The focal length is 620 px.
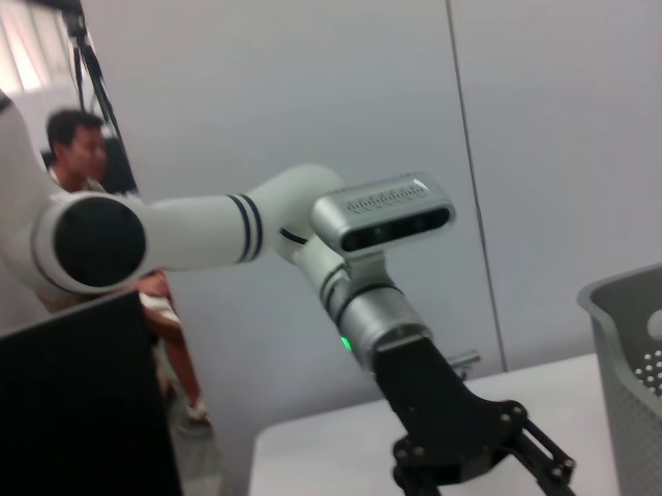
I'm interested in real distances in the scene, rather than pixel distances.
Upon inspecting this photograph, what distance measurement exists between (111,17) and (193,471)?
181.2 cm

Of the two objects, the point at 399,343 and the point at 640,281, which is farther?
the point at 640,281

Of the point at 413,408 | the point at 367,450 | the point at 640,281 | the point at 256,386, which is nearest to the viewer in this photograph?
the point at 413,408

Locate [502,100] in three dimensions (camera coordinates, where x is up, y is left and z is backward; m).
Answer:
(0.175, -0.190, -0.729)

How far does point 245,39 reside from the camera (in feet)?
2.305

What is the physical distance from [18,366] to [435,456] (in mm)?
436

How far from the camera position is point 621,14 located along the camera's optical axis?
2.316ft

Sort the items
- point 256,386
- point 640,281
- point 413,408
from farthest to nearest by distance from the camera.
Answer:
point 256,386 → point 640,281 → point 413,408

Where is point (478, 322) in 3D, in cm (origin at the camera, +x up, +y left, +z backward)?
(-9.1, -18.1, -80.5)

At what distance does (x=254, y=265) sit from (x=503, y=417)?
438 mm

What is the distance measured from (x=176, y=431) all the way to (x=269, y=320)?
74.26 inches

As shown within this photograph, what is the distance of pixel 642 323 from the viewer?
51.5 cm

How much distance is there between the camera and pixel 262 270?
772mm

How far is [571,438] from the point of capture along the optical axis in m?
0.628

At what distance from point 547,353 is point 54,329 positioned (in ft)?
1.930

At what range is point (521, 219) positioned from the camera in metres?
0.771

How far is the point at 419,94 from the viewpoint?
72.3 cm

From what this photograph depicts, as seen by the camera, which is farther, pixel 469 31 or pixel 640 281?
pixel 469 31

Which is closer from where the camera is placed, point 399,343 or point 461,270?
point 399,343

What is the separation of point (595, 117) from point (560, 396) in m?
0.325

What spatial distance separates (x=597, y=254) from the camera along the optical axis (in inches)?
31.06

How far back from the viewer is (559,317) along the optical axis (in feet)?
2.653

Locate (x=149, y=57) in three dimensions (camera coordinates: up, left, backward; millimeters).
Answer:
(218, 210, -706)
